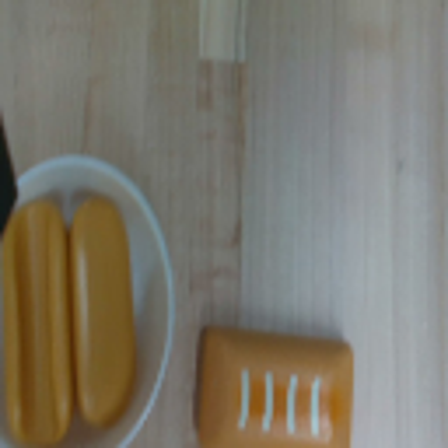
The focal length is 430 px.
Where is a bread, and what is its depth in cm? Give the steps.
Position in the image: (278, 390)
Opposite edges: (197, 386), (351, 386)
Size in pixels = 351 - 197 = 154 px
Actual size ~ 9.5 cm
Depth = focal length * actual size / size in pixels = 430 * 9.5 / 154 = 26.5 cm
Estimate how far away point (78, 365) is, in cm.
25.7
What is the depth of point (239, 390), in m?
0.262
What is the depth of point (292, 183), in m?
0.288
